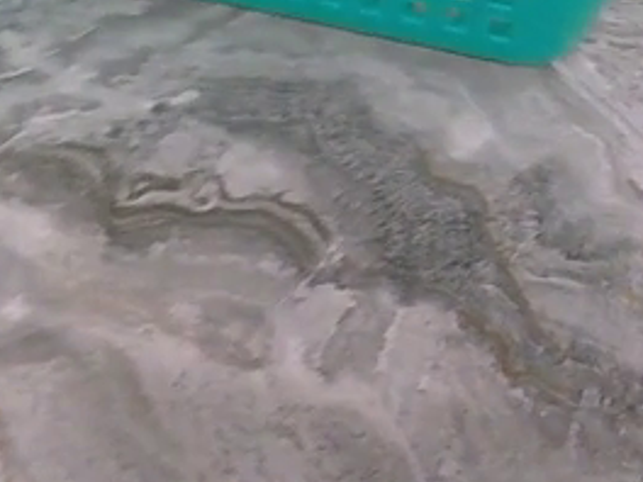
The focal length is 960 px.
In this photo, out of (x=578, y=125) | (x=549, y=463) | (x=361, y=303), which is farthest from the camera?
(x=578, y=125)

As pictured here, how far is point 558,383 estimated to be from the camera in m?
0.198

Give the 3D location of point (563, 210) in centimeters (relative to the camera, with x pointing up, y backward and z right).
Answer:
(0.7, -22.1, 5.6)

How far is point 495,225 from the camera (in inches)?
8.64

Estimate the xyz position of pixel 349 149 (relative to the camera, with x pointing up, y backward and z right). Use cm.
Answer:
(2.2, -23.3, 0.7)

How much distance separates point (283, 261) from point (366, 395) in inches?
1.48

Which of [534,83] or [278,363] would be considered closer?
[278,363]

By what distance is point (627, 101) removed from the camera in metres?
0.238

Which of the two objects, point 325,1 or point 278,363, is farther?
point 325,1

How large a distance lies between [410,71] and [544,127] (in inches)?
1.48

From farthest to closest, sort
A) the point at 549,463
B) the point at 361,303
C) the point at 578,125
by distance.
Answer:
the point at 578,125 > the point at 361,303 > the point at 549,463

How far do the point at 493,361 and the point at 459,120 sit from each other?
0.216 ft

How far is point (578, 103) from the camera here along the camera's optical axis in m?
0.238

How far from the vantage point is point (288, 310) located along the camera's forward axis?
21.0cm

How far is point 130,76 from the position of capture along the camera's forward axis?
250 mm

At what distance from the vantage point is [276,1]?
9.73 inches

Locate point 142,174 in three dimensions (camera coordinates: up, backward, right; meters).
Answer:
(0.016, -0.233, -0.043)

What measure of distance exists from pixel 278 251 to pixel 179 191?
30mm

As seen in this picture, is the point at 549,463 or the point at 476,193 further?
the point at 476,193

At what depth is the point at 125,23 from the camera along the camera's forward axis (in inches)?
10.28

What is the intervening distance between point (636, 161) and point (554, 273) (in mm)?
39

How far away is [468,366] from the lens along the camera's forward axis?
0.659ft

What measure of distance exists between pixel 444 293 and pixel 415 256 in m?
0.011
